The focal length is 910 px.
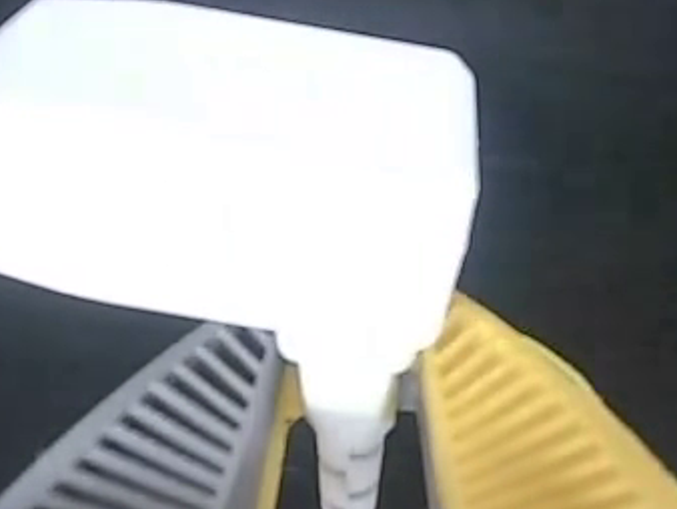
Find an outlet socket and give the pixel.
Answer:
[195, 169]

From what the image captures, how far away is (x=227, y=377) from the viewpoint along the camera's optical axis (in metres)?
0.108

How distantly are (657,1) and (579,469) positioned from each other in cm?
7.9

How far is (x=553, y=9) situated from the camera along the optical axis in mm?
138

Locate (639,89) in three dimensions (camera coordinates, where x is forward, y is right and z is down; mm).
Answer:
(145, 49, -27)

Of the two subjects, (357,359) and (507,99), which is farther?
(507,99)

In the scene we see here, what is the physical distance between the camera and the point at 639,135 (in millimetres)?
150

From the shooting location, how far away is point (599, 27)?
0.457 feet

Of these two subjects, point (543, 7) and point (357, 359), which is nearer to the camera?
point (357, 359)

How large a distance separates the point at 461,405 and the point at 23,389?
0.106 metres

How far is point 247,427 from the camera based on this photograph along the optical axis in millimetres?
101

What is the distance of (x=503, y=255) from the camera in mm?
163

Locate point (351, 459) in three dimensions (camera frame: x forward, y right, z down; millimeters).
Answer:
(125, 2, 27)

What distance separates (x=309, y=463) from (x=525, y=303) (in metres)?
0.056

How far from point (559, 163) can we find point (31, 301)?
9.8 centimetres

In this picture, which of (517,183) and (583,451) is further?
(517,183)

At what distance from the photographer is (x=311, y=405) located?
0.119 metres

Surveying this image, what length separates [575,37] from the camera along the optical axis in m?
0.140
